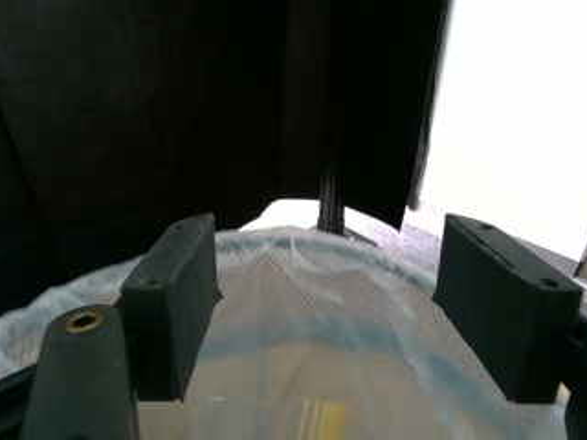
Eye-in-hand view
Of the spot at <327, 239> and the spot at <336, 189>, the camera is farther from the spot at <336, 189>.
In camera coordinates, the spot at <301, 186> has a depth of 162.7 centimeters.
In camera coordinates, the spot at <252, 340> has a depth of 25.2 centimeters.
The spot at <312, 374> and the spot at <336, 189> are 143.7 centimeters apart.
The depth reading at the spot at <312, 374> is 24.9 centimeters.
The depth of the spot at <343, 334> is 23.4 centimeters.
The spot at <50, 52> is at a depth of 89.9 centimeters.
